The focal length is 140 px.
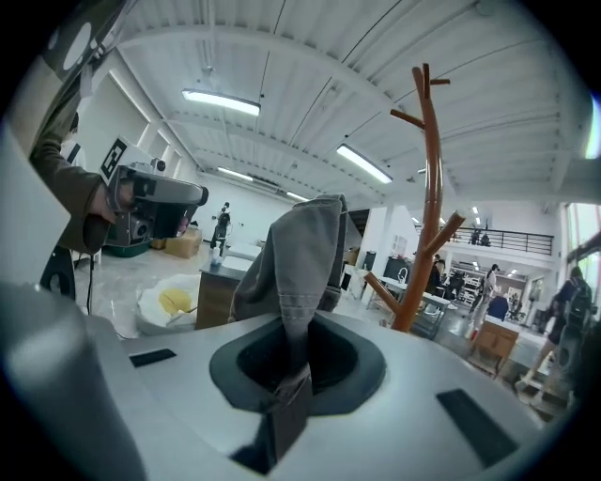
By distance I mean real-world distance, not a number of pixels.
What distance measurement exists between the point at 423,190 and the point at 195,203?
12.393 feet

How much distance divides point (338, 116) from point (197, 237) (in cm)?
381.3

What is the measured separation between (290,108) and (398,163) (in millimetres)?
2042

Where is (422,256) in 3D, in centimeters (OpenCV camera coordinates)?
(20.6, 2.8, 19.8)

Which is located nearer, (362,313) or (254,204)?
(362,313)

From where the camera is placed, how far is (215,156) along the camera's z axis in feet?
11.913

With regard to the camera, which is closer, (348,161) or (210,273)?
(210,273)

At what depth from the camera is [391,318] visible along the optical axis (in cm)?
225.9

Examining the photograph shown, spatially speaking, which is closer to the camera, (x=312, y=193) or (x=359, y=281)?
(x=359, y=281)

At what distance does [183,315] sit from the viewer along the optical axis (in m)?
0.834

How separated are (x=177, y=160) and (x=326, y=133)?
4.311 m

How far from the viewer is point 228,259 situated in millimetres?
1215

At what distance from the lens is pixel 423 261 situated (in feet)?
0.635

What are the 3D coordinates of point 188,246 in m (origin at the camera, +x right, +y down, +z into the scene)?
(-2.557, 0.164, 2.709)

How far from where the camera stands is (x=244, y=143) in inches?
111.20

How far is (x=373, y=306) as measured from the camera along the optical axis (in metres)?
2.985

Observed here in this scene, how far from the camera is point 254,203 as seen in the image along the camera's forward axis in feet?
16.692

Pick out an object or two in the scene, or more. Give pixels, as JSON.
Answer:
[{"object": "cap", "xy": [301, 253]}]
